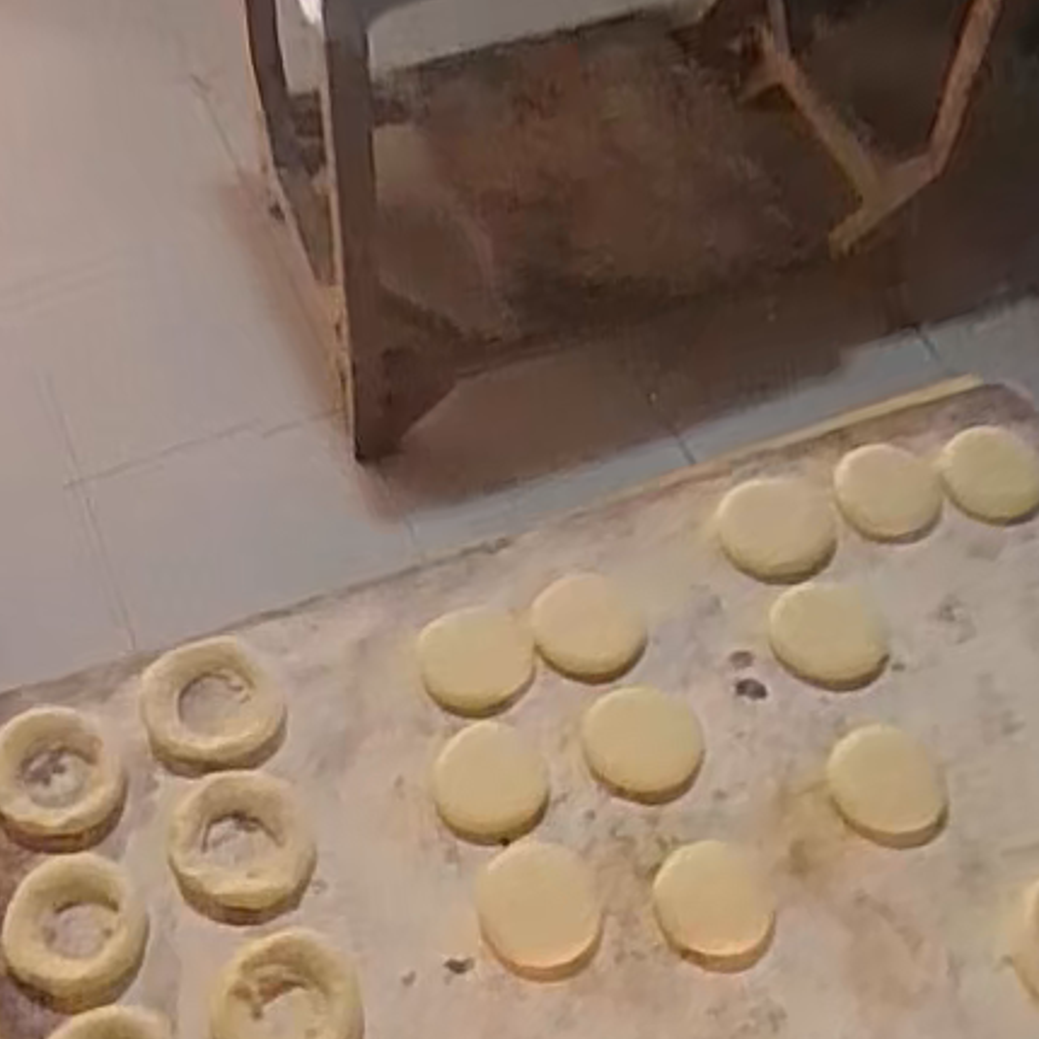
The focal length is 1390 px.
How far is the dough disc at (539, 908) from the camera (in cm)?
62.7
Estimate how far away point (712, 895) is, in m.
0.614
